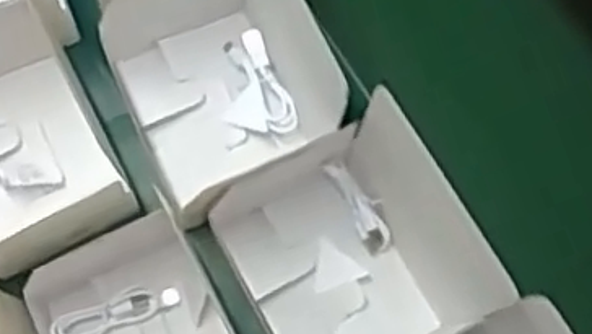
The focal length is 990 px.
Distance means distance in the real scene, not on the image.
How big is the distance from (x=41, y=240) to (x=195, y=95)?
0.560 feet

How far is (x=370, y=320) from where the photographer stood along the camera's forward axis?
71.9 cm

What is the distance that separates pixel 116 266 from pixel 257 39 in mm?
202

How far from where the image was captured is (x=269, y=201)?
0.722m

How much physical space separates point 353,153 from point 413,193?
4.9 cm

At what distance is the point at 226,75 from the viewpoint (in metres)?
0.753

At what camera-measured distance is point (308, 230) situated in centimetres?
72.5

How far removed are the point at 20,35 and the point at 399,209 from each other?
29.2cm

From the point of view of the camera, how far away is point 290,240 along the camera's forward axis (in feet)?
2.378

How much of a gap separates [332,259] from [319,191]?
0.050 metres

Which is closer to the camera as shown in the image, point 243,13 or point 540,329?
point 540,329

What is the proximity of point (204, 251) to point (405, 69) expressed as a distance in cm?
19.5

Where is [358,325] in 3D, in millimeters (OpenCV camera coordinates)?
(44, 112, 718)

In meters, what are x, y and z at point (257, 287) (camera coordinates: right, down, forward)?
(-0.028, 0.086, 0.717)

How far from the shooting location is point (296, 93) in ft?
2.458

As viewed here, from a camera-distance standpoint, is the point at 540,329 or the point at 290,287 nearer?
the point at 540,329

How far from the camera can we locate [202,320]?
0.715 m

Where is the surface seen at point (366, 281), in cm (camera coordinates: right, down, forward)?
(5.0, 8.1, 72.3)

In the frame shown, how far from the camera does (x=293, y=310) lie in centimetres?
71.9

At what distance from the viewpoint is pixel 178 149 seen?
0.740 meters
